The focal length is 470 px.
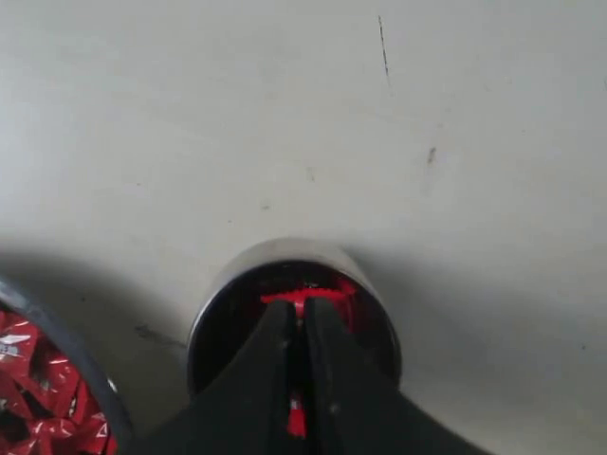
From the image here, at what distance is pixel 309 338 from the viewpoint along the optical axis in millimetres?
94

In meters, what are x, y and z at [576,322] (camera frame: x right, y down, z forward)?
(0.129, 0.054, 0.223)

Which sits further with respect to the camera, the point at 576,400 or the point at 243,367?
the point at 576,400

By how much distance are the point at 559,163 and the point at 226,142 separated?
0.517 ft

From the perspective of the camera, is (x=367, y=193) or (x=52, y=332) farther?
(x=367, y=193)

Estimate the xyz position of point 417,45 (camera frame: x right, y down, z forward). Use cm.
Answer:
(5.5, -7.7, 22.2)

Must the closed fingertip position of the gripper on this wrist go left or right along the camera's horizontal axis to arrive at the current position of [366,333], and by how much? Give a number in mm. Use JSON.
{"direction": "right", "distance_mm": 22}

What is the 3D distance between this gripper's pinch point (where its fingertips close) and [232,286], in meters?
0.03

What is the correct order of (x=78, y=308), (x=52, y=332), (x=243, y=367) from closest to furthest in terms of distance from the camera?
(x=243, y=367) → (x=52, y=332) → (x=78, y=308)

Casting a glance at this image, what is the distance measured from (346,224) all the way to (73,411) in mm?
142

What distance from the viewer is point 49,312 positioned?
182mm

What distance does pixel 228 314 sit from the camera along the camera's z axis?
0.15 metres

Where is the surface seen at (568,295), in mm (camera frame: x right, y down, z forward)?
(126, 41, 223)

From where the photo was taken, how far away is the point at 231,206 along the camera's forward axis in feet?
0.72

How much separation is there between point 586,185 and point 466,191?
5.7 centimetres

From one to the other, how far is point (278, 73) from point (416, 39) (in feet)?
0.22

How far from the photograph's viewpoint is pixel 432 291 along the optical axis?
0.22 metres

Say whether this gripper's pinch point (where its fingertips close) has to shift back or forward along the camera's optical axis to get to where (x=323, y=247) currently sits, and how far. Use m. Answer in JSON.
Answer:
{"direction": "forward", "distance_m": 0.084}

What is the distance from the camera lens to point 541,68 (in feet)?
0.73

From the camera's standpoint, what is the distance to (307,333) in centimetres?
9.7

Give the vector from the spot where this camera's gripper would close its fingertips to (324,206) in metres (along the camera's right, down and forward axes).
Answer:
(0.011, -0.033, 0.100)

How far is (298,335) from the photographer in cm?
9.8

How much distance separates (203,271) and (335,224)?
0.07 m

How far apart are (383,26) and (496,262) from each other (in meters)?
0.12

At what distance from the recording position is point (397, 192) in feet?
0.73

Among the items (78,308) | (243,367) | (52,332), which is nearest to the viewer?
(243,367)
